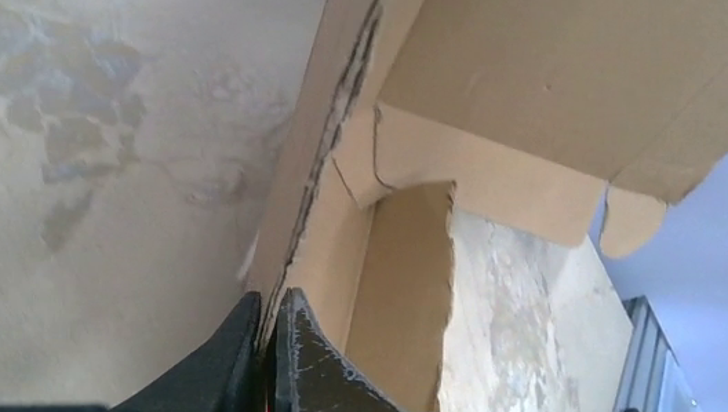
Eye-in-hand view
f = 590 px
Ranking pixel (x=469, y=305) and pixel (x=160, y=203) by depth, the farther comes out as pixel (x=469, y=305).
Ranking pixel (x=277, y=117) and pixel (x=532, y=393) by depth, the farther comes out as pixel (x=532, y=393).
Ranking pixel (x=691, y=347) and pixel (x=36, y=44) by depth, the farther comes out as pixel (x=691, y=347).
In this image, the depth of pixel (x=235, y=349) is roughly 102 mm.
